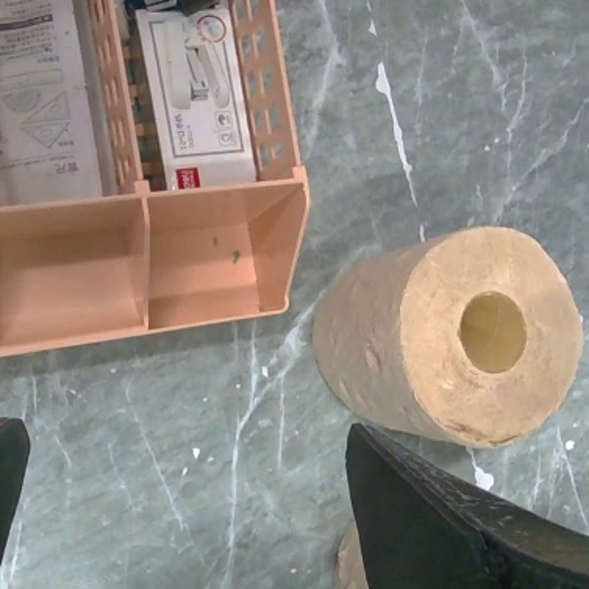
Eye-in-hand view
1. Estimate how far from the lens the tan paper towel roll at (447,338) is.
~30.3cm
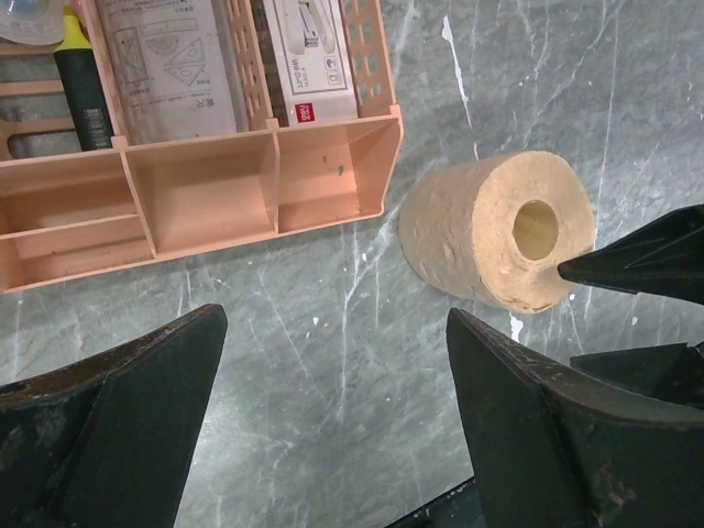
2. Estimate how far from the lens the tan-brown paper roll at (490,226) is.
~28.3cm
